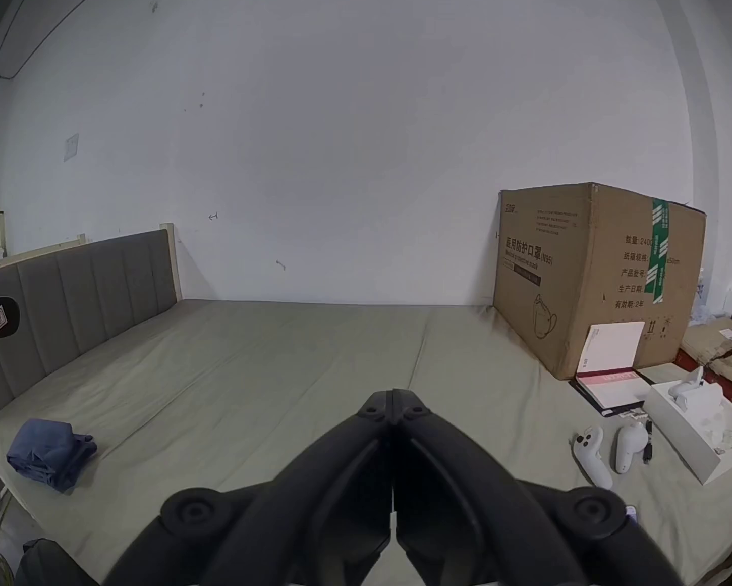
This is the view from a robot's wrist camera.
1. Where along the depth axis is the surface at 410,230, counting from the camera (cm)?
That's 111.8 cm.
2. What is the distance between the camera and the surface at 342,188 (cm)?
Depth: 109.2 cm.
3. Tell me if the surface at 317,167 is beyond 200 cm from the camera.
no
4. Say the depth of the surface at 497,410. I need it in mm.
Around 527 mm.
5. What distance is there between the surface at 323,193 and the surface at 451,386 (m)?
Roughly 0.866 m.
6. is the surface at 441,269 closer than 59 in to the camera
yes
